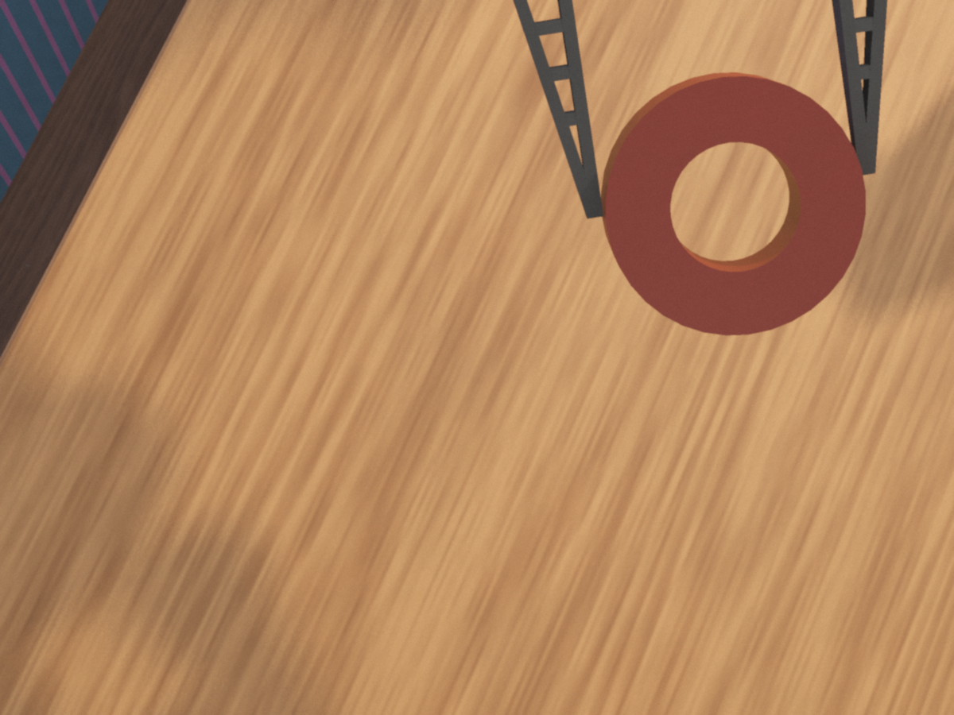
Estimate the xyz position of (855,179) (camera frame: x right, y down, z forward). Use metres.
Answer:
(0.093, -0.043, 0.489)

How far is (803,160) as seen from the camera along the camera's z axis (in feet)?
1.601

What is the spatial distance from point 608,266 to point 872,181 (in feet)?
0.317

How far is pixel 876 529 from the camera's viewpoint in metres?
0.657

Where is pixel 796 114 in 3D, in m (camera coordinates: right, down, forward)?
(0.078, -0.059, 0.486)

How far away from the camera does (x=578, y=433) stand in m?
0.665

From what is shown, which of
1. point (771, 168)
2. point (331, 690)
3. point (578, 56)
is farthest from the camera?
point (771, 168)

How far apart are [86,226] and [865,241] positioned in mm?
266

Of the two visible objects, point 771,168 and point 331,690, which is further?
point 771,168

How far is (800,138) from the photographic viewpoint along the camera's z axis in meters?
0.487

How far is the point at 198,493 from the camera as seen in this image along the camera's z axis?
659 mm

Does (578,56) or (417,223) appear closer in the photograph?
(578,56)

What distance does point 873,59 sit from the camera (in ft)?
1.602

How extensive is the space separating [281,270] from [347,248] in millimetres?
24

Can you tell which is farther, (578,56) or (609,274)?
(609,274)

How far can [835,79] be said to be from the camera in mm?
698

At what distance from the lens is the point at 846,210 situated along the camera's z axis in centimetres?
49.0

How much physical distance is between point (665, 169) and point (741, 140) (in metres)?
0.020

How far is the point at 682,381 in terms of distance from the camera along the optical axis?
67.0 cm

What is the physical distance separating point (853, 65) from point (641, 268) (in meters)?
0.071

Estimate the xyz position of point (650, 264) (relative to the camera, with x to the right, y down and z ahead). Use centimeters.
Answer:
(4.3, -2.3, 49.3)

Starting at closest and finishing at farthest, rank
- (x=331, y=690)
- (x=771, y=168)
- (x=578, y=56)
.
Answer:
1. (x=578, y=56)
2. (x=331, y=690)
3. (x=771, y=168)

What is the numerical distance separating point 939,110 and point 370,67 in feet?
0.652
